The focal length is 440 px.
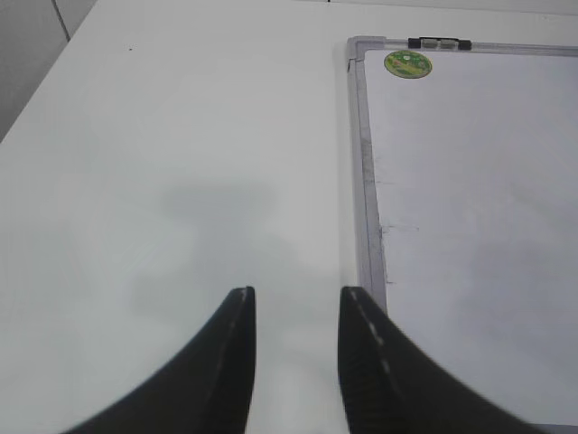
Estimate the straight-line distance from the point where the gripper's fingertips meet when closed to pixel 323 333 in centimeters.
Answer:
21.5

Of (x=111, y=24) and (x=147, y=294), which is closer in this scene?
(x=147, y=294)

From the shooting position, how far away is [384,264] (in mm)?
353

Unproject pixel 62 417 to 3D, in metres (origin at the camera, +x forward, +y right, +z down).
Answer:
(0.286, -0.144, 0.137)

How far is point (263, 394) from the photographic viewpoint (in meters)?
0.298

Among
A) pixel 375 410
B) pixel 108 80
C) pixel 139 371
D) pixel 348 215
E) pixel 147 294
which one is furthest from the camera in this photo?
pixel 108 80

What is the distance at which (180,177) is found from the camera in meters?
0.416

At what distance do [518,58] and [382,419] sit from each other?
0.563 m

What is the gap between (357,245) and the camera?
372 millimetres

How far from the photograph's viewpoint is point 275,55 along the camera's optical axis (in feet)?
1.777

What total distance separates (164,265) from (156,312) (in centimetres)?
4.0

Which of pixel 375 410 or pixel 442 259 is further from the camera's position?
pixel 442 259

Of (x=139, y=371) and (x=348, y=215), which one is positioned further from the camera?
(x=348, y=215)

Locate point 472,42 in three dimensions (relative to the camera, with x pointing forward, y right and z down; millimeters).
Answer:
(564, 231, -201)

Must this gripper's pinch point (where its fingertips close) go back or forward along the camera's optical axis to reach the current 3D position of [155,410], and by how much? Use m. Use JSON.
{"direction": "back", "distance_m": 0.054}

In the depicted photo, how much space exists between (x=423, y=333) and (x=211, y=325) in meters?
0.261

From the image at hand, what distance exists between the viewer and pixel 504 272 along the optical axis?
0.351 meters

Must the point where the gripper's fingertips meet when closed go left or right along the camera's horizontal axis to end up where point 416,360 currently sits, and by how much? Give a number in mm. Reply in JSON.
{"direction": "right", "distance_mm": 21}

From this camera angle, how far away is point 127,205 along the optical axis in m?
0.393

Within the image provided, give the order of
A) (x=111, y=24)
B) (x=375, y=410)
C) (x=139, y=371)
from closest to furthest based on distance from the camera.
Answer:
(x=375, y=410)
(x=139, y=371)
(x=111, y=24)

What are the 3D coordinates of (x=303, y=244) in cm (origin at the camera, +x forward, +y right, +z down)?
(37.2, 1.2, 3.6)

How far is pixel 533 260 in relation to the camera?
1.177ft

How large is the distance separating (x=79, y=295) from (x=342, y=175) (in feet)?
0.802

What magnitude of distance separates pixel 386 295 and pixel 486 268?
85mm

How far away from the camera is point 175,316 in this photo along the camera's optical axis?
330 mm

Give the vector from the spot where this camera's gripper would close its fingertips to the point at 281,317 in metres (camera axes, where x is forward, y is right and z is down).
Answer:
(0.211, -0.009, 0.051)

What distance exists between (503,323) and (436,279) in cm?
5.4
